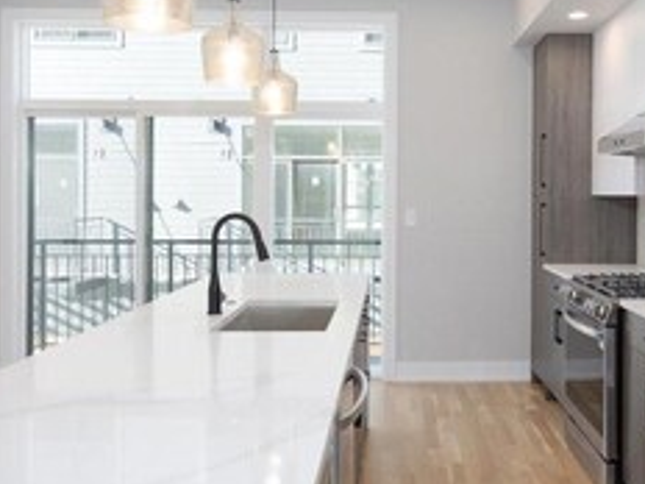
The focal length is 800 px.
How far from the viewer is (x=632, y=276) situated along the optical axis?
4.16 metres

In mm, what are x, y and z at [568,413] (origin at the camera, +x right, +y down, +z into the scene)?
(1318, 898, 4176)

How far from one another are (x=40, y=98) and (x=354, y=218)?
2417 mm

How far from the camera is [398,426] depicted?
4.60 metres

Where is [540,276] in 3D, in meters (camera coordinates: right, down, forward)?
(1.48, 0.23, 5.25)

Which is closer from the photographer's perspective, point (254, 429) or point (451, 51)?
point (254, 429)

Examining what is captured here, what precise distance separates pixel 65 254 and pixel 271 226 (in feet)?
4.94

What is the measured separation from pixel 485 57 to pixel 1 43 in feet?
11.2

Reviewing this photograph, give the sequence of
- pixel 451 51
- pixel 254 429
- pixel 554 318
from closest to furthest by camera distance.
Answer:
pixel 254 429
pixel 554 318
pixel 451 51

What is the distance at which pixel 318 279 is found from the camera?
3.98 meters

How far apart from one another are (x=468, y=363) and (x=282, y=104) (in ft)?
8.73

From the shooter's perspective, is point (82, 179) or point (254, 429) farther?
point (82, 179)

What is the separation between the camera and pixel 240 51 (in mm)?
2919

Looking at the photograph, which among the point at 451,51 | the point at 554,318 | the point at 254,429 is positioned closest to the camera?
the point at 254,429

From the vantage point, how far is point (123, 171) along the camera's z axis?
5988mm

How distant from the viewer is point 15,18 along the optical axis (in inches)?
230

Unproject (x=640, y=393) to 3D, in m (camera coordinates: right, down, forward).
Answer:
(1.28, 0.60, 3.11)

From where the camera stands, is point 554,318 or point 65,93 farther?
point 65,93

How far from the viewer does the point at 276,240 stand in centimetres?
603

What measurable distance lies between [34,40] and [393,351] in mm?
3440

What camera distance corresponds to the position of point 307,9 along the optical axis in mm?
5672

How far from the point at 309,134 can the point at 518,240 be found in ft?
5.58

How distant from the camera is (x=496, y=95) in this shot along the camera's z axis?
5584 millimetres
